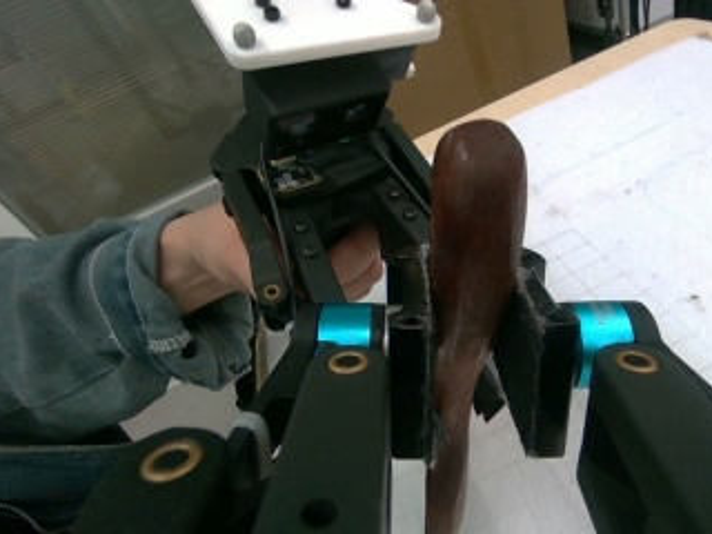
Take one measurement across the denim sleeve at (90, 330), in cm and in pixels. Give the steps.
Actual span ~ 12.9 cm
Endpoints: (74, 235), (106, 426)
Span in pixels = sqrt((106 - 74)**2 + (426 - 235)**2) = 194 px
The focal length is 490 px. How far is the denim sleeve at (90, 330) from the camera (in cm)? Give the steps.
Distance from the camera = focal length * actual span / span in pixels = 490 * 12.9 / 194 = 32.6 cm
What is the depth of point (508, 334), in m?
0.093
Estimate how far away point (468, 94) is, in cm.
186.3
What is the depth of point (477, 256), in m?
0.081
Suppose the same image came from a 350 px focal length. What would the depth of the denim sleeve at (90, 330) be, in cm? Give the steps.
Distance from the camera = focal length * actual span / span in pixels = 350 * 12.9 / 194 = 23.3 cm
